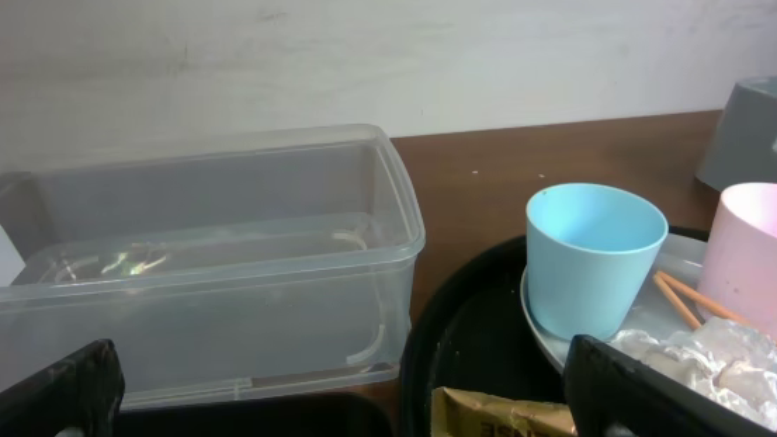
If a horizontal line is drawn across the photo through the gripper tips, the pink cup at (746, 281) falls above it.
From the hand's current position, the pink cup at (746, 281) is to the right.
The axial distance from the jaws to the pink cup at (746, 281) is 14.4 cm.
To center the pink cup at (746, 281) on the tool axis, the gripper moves 23.2 cm to the right and 8.4 cm down.
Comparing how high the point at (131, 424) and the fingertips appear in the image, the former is lower.
